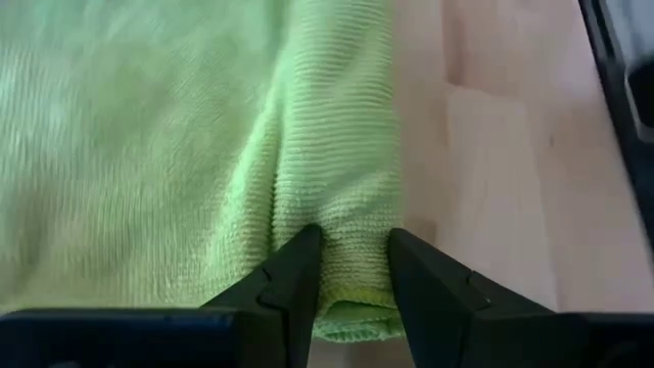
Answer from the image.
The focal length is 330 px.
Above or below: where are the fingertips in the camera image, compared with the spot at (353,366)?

above

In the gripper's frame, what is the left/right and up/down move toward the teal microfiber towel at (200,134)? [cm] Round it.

6 to the left, 3 up

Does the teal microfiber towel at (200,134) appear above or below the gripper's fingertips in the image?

above

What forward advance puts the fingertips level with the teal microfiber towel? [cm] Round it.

2

